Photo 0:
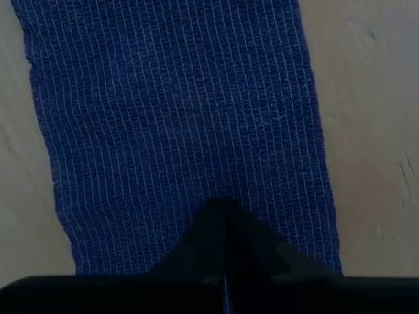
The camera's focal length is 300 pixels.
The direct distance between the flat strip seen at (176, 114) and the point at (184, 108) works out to 0.3 centimeters.
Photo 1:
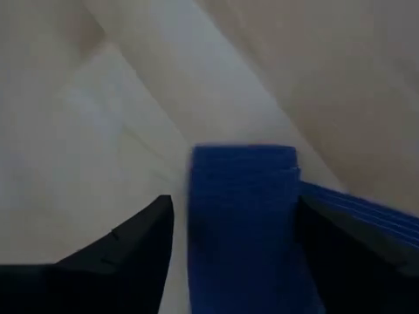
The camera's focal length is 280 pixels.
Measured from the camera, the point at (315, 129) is 12.1 centimeters away.
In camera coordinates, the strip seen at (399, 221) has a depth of 11.4 centimeters.
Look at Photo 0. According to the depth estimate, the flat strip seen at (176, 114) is 10.3 centimeters from the camera.
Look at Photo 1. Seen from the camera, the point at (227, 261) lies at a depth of 10.9 centimeters.
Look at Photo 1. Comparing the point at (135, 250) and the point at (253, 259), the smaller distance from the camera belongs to the point at (135, 250).
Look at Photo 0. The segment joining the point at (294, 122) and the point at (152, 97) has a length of 4.9 centimeters.
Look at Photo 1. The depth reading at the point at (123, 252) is 6.2 centimeters.
